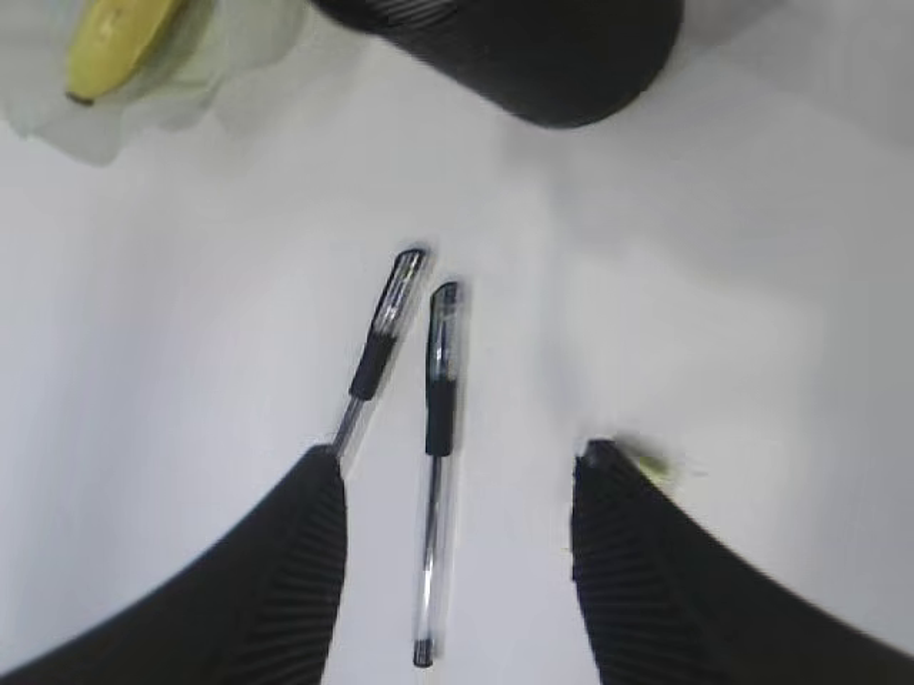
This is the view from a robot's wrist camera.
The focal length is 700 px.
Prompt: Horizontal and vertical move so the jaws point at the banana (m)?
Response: Shift 0.152 m to the left and 0.057 m up.

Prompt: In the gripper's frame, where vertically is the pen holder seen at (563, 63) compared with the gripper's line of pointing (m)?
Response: Nudge it 0.056 m up.

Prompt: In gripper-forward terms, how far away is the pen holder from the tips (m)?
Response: Roughly 0.111 m.

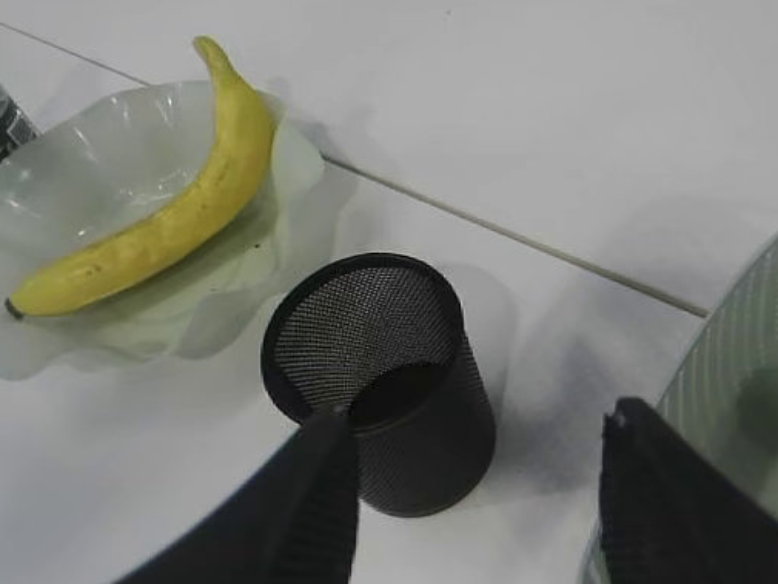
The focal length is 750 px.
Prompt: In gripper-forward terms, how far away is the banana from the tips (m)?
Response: Roughly 0.308 m.

